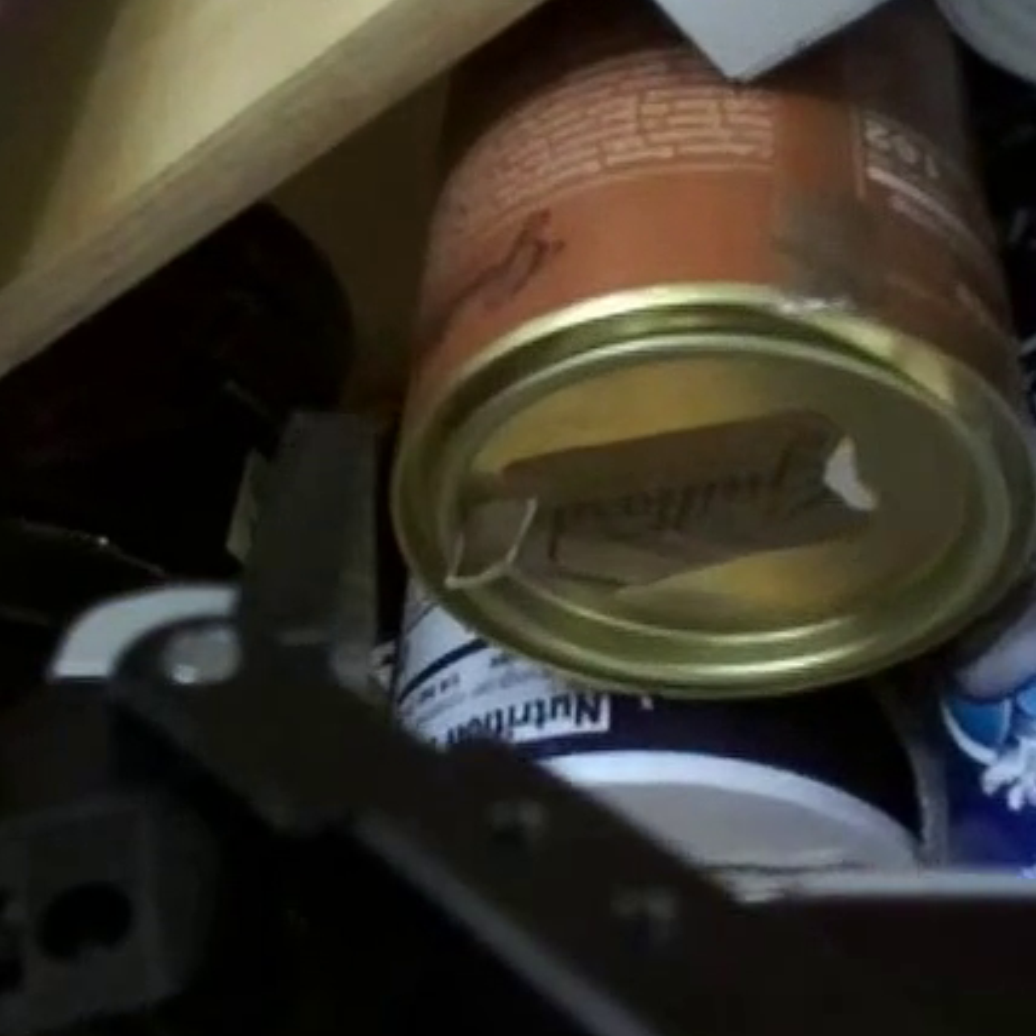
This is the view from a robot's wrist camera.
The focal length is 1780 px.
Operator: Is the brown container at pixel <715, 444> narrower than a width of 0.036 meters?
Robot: No
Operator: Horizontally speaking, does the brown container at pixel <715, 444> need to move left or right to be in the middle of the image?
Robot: Left
